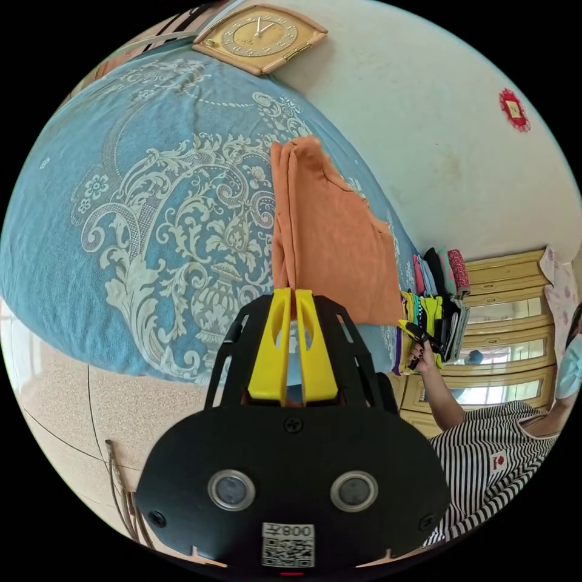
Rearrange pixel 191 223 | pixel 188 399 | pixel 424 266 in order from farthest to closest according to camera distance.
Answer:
1. pixel 424 266
2. pixel 188 399
3. pixel 191 223

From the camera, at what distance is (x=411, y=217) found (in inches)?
38.70

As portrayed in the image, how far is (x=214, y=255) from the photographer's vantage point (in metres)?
0.207

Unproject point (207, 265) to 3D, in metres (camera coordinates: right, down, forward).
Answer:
(-0.109, -0.039, 0.199)

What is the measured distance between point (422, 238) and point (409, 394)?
5.049 ft

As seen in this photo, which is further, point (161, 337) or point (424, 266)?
point (424, 266)

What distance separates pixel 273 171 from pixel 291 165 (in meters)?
0.036

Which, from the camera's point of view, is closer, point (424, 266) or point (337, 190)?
point (337, 190)

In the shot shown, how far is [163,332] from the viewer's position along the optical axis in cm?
15.3

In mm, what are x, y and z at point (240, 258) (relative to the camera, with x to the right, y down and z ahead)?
(-75, -54, 233)

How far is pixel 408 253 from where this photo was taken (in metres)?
1.081

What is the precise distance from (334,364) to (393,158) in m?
1.074

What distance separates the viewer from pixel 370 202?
630 mm

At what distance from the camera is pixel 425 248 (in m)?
1.244

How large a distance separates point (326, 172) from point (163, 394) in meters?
0.977

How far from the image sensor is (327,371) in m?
0.070

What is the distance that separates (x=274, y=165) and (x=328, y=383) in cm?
35.3

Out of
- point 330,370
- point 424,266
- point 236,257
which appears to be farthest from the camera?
point 424,266

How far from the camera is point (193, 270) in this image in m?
0.186

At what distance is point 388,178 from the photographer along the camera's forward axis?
0.759m

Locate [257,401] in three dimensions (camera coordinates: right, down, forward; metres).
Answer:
(-0.015, 0.043, 0.061)

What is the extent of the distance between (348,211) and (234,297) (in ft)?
1.203

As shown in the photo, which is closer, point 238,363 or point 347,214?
point 238,363
